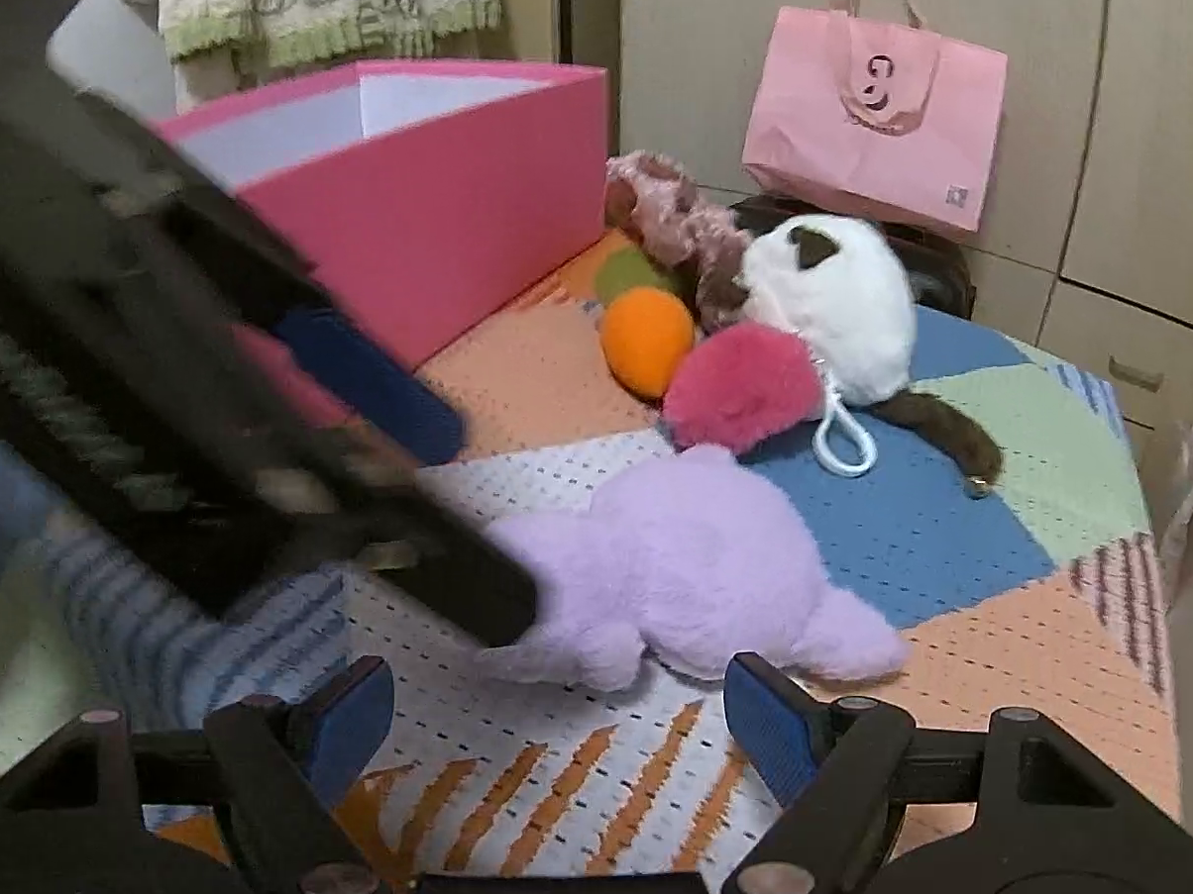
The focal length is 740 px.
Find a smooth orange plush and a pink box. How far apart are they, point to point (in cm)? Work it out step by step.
Smooth orange plush: pixel (648, 328), depth ≈ 29.2 cm
Pink box: pixel (433, 189), depth ≈ 28.9 cm
Offset in the image plane ≈ 10.8 cm
Depth offset = 29.2 - 28.9 = 0.3 cm
Total distance = √(offset in the image plane² + depth offset²) = √(10.8² + 0.3²) = 10.8 cm
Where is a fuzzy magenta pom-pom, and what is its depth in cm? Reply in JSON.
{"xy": [747, 382], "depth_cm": 25.4}
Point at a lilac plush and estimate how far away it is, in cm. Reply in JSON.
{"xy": [693, 565], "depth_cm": 18.8}
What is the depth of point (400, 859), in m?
0.16
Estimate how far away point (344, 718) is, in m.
0.11
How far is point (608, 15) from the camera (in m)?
1.10
